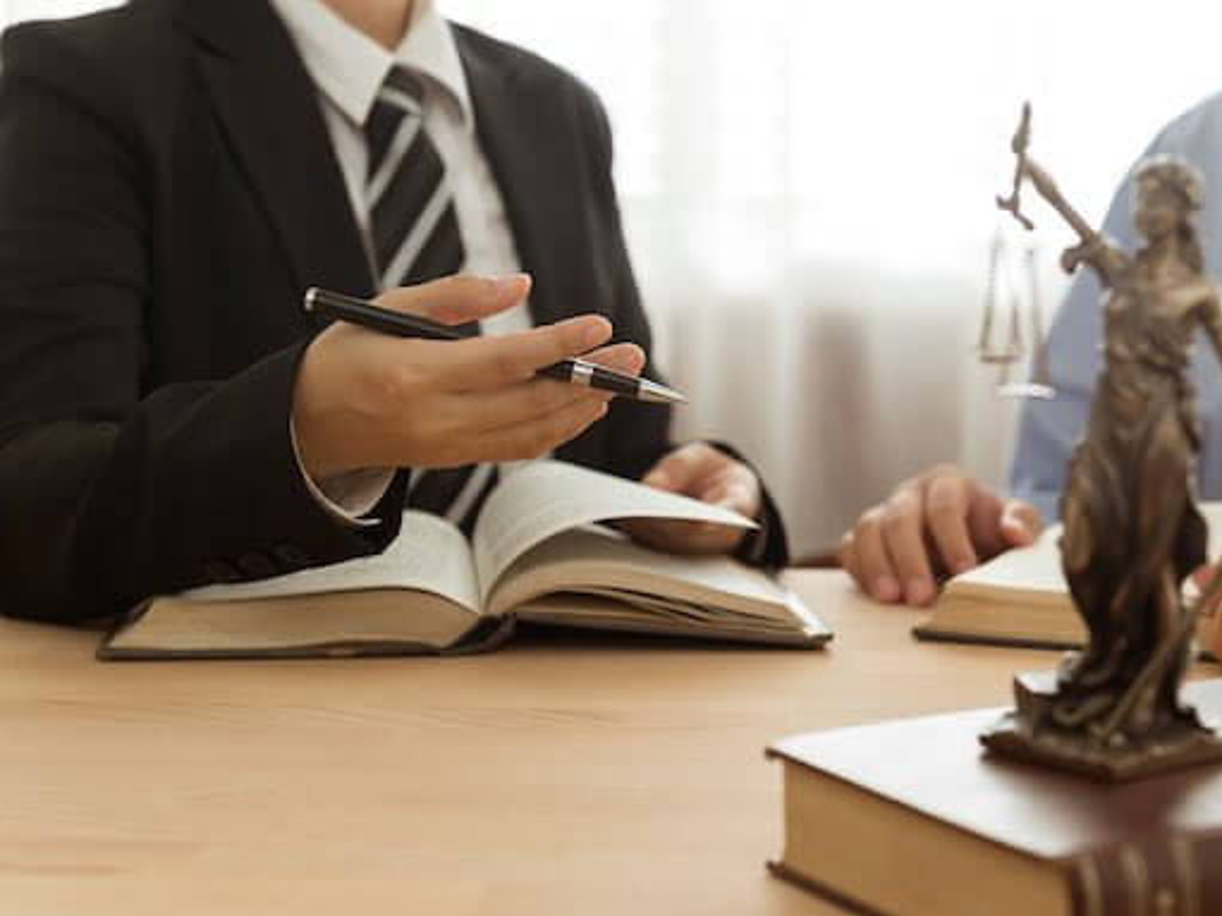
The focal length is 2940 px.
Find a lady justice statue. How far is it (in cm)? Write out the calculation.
Location: (1137, 489)
Endpoints: (1117, 776), (1161, 159)
Size in pixels = √((1161 − 1117)² + (776 − 159)²) = 619 px
Actual size ≈ 17.6 cm
Depth = focal length × actual size / size in pixels = 2940 × 17.6 / 619 = 83.6 cm
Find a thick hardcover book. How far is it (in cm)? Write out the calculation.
Location: (489, 582)
Endpoints: (108, 639), (768, 575)
Size in pixels = √((768 − 108)² + (639 − 575)²) = 663 px
Actual size ≈ 26.6 cm
Depth = focal length × actual size / size in pixels = 2940 × 26.6 / 663 = 118.0 cm
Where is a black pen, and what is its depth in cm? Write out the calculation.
Location: (453, 336)
Endpoints: (304, 297), (682, 402)
Size in pixels = √((682 − 304)² + (402 − 297)²) = 392 px
Actual size ≈ 14.5 cm
Depth = focal length × actual size / size in pixels = 2940 × 14.5 / 392 = 108.8 cm
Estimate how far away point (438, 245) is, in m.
1.45
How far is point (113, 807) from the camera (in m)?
0.95
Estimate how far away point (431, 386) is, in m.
1.09
